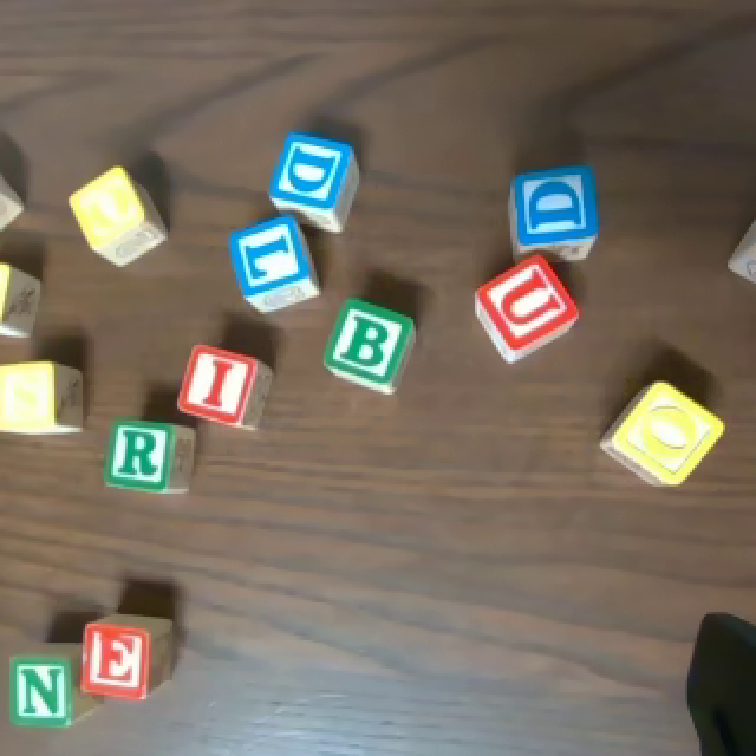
If every pixel's x is replaced by the image width minus x, which side of the yellow block at (x=107, y=204) does the cube at (x=665, y=435) land on, right or left?
=> Left
Does the yellow block at (x=107, y=204) sit sideways between the cube at (x=665, y=435) and the image's right edge?
=> No
